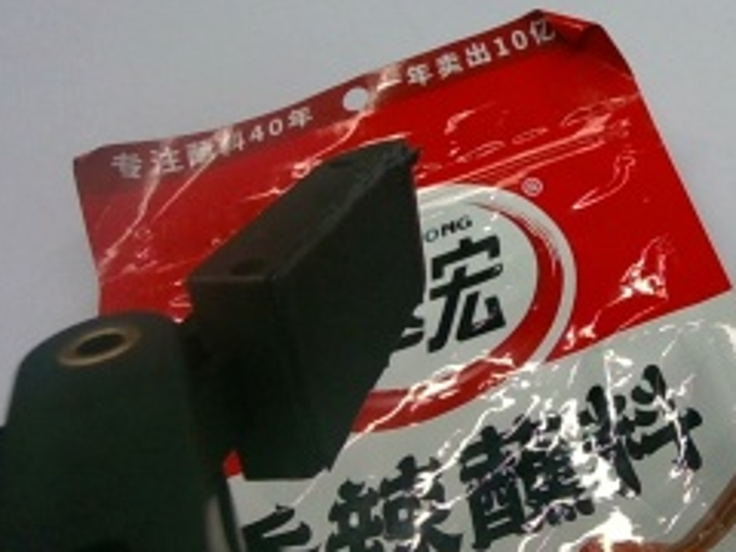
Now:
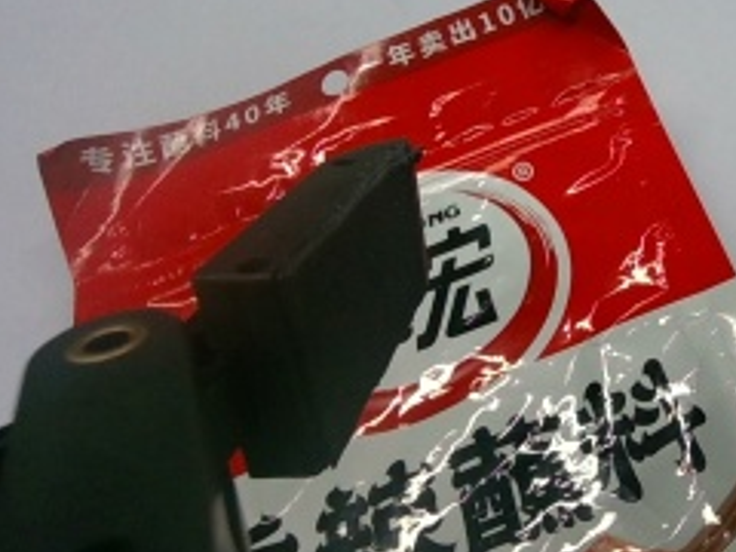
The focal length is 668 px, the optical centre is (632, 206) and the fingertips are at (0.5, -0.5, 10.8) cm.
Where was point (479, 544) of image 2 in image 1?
[485, 534]
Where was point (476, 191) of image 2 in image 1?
[487, 204]
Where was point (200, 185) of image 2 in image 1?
[224, 192]
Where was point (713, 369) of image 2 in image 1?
[709, 375]
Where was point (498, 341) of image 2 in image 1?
[505, 345]
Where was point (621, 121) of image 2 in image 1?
[625, 141]
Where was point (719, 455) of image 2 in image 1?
[713, 455]
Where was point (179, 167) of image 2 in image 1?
[204, 174]
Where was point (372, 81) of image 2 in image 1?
[391, 98]
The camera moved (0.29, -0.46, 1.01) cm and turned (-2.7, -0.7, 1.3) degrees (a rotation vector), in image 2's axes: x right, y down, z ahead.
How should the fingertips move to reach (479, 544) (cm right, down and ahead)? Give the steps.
Match in image 1: (485, 534)
Lens distortion: small
Without the rotation = (485, 534) rotated by (2.7, 0.7, -1.3) degrees = (504, 498)
Shift in y = 498 - 544 = -46 px
Pixels from centre = 498 - 206 = 292 px
Depth = (focal length * move down - pixels from centre * move ahead) / shift = (668 * (-0.46) - 292 * 1.01) / (-46) = (-307.28 - 294.92) / (-46) = -602.2 / (-46) = 13.1 cm
Right of the camera = (x - centre x) * depth / focal length = (479 - 632) * 13.1 / 668 = -3.0 cm
Down from the camera = (y - centre y) * depth / focal length = (544 - 206) * 13.1 / 668 = 6.6 cm
From the fingertips = (right, down, depth) - fingertips = (-3.0, 6.6, 13.1) - (0.5, -0.5, 10.8) = (-3.5, 7.1, 2.3) cm
Would closing now pinch that exact spot? no
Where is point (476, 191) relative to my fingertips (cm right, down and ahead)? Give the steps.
Match in image 1: (487, 204)
Lens distortion: small
Without the rotation = (487, 204) rotated by (2.7, 0.7, -1.3) degrees = (495, 176)
Shift in x = 495 - 476 = 19 px
Pixels from centre = 495 - 632 = -137 px
Depth = (focal length * move right - pixels from centre * move ahead) / shift = (668 * 0.29 - (-137) * 1.01) / 19 = (193.72 - (-138.37)) / 19 = 332.09 / 19 = 17.5 cm
Right of the camera = (x - centre x) * depth / focal length = (476 - 632) * 17.5 / 668 = -4.1 cm
Down from the camera = (y - centre y) * depth / focal length = (191 - 206) * 17.5 / 668 = -0.4 cm
From the fingertips = (right, down, depth) - fingertips = (-4.1, -0.4, 17.5) - (0.5, -0.5, 10.8) = (-4.6, 0.1, 6.7) cm
Would closing now pinch that exact spot? no
